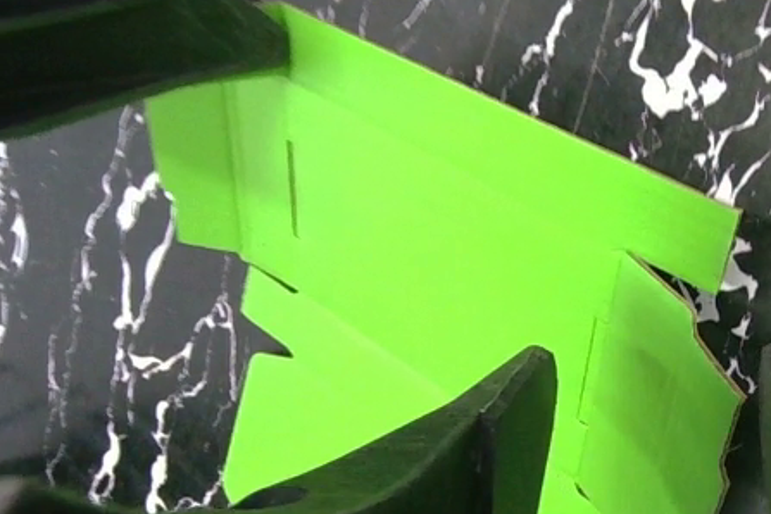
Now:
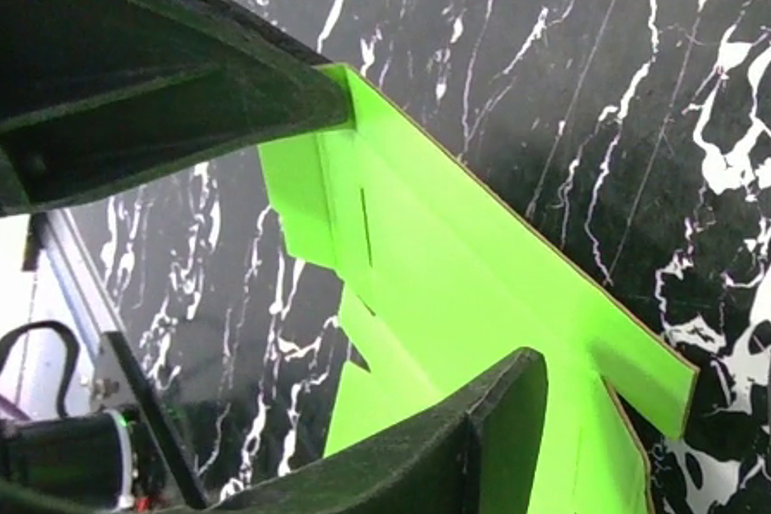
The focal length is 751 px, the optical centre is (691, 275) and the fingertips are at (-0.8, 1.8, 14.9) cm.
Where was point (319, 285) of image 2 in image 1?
[187, 283]
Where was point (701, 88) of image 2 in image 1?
[632, 18]
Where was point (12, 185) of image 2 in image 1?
out of view
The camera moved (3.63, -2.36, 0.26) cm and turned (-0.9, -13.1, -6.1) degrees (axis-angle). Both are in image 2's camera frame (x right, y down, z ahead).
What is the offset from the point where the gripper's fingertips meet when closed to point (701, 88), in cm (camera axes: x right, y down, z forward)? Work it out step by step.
Same point in image 1: (632, 18)
Lens distortion: small
With the camera's turn undone = (632, 18) rotated by (0.9, 13.1, 6.1) degrees = (834, 6)
Shift in x = 834 - 701 = 133 px
Pixels from centre = 834 - 691 = 143 px
Depth = (focal length * move right - pixels from centre * move ahead) / shift = (751 * 3.63 - 143 * 0.26) / 133 = (2726.13 - 37.18) / 133 = 2688.95 / 133 = 20.2 cm
Right of the camera = (x - centre x) * depth / focal length = (701 - 691) * 20.2 / 751 = 0.3 cm
Down from the camera = (y - centre y) * depth / focal length = (88 - 275) * 20.2 / 751 = -5.0 cm
Offset = (right, down, depth) - fingertips = (0.3, -5.0, 20.2) - (-0.8, 1.8, 14.9) = (1.1, -6.8, 5.3) cm
If I closed now, would that point be between the fingertips? no
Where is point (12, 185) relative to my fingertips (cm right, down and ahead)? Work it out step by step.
Same point in image 1: out of view, so can't triangulate
Estimated depth ~ 16.8 cm
Right of the camera ~ -15.4 cm
Down from the camera ~ -2.0 cm
Offset = (right, down, depth) - fingertips = (-15.4, -2.0, 16.8) - (-0.8, 1.8, 14.9) = (-14.6, -3.8, 1.9) cm
If I closed now, would that point be between the fingertips? no
